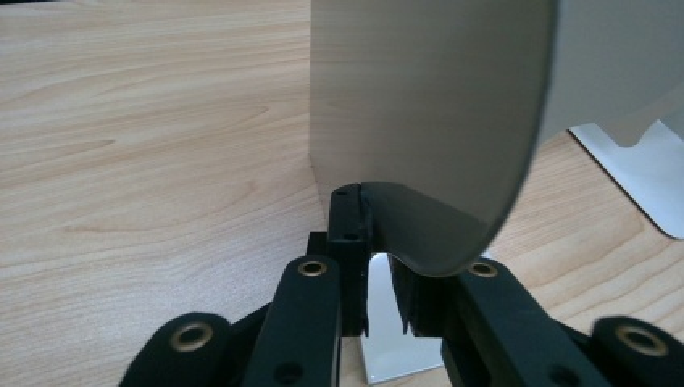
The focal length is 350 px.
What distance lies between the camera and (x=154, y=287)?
16.7 centimetres

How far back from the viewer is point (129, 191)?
0.641 feet

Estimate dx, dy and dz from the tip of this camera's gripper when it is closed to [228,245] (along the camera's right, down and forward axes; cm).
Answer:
(-6.9, 2.0, 6.9)

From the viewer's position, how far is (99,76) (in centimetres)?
24.5

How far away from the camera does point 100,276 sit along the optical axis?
6.58 inches

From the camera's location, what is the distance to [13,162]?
7.81 inches

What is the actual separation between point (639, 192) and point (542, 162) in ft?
0.21

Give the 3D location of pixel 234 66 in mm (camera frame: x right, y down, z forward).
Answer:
(-82, -97, 265)

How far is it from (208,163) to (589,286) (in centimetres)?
22.8

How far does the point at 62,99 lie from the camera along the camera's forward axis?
0.23 meters

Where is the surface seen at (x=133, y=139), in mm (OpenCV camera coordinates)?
(-130, -34, 216)

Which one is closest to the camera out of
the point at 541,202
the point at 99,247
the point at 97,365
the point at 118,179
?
the point at 97,365

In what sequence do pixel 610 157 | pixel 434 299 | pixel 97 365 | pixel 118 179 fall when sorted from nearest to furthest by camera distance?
pixel 434 299
pixel 97 365
pixel 118 179
pixel 610 157

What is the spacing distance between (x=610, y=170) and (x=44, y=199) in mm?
352

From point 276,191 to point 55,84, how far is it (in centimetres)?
17.5

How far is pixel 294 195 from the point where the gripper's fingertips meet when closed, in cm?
9.9

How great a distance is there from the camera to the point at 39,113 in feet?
0.72

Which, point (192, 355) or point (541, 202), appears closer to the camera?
point (192, 355)

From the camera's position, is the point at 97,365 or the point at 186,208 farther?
the point at 186,208

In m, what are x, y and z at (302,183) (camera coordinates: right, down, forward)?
(-0.024, -0.007, 0.210)

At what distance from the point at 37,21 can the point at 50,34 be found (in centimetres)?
2.3

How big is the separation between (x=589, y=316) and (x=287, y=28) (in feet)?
0.98

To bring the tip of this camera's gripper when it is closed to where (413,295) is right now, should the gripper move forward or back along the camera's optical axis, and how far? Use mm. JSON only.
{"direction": "back", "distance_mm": 33}

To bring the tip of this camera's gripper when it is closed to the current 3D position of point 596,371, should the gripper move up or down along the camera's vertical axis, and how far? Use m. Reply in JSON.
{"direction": "down", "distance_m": 0.017}

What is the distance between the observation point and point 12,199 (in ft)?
0.61

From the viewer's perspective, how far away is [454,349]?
7.3cm

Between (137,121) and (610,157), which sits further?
(610,157)
